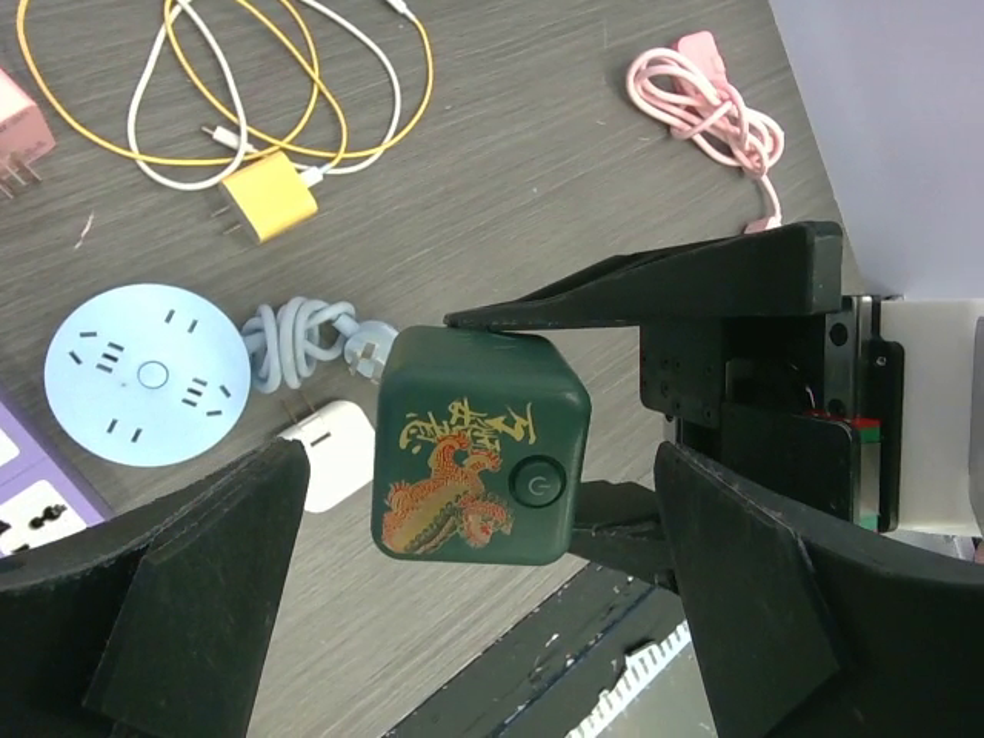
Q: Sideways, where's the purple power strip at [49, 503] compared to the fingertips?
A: Left: 22.0 centimeters
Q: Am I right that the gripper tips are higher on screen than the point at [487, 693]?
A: Yes
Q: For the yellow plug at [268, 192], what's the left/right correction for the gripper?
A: Left: 13.0 centimeters
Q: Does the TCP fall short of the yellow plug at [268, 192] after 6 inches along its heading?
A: Yes
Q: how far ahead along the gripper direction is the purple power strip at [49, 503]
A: 6.2 centimeters
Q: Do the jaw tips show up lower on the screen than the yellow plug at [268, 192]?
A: Yes
